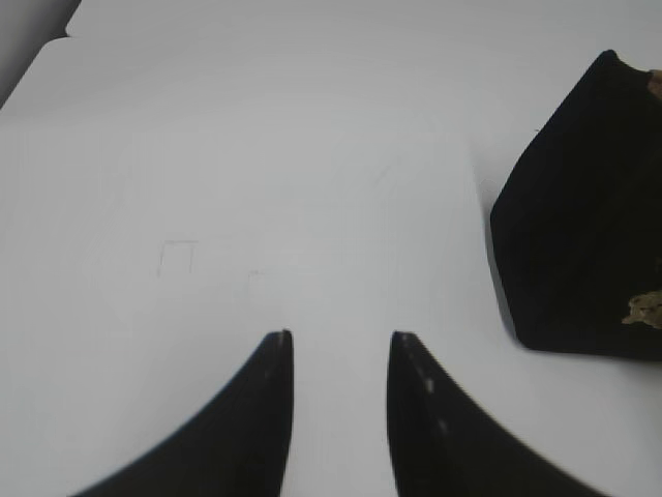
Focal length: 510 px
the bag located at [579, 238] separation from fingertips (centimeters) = 24.7
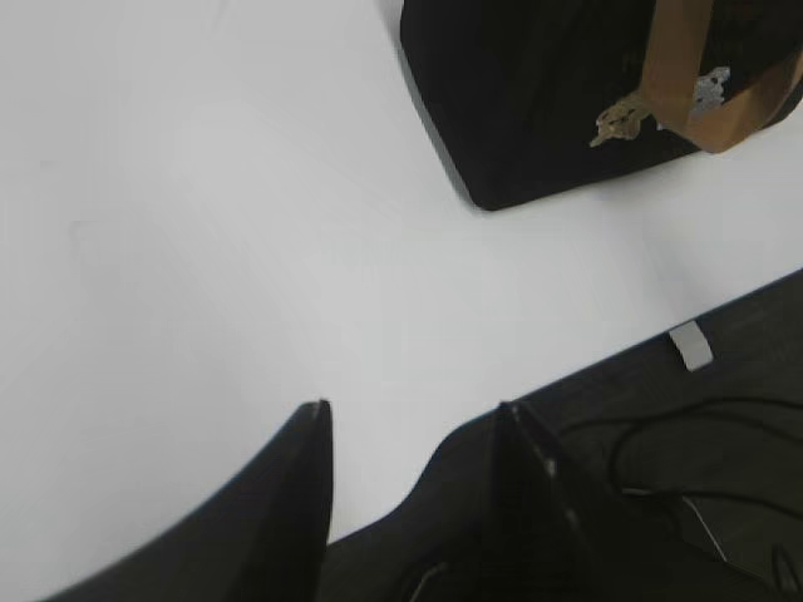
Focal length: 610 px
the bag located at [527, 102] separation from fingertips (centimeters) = 20.5
